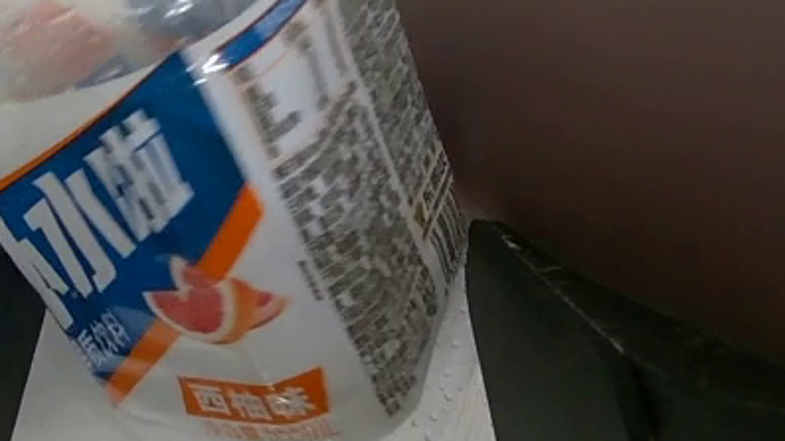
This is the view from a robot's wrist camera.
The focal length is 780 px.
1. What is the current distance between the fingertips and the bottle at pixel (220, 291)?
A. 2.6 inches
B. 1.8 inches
B
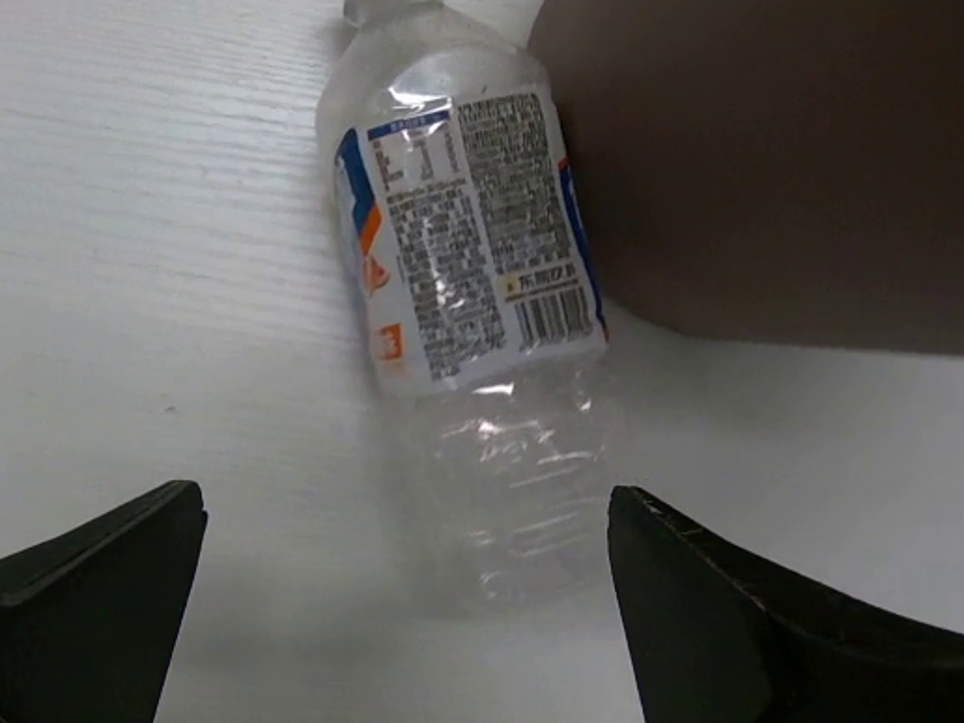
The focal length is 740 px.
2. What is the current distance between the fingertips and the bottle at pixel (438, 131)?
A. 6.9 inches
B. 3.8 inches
B
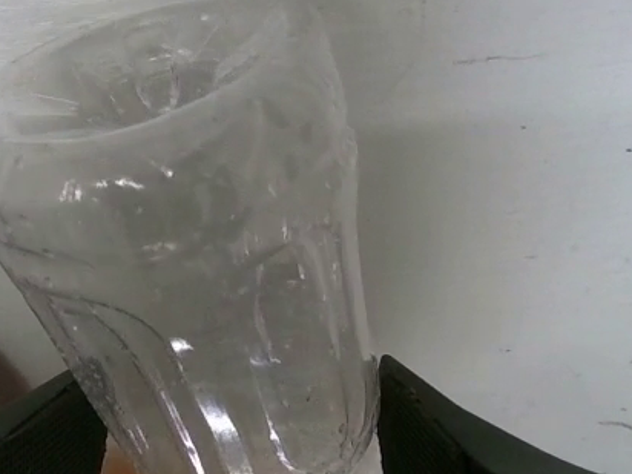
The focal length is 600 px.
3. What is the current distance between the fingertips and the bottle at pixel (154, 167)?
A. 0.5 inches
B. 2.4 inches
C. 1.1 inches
B
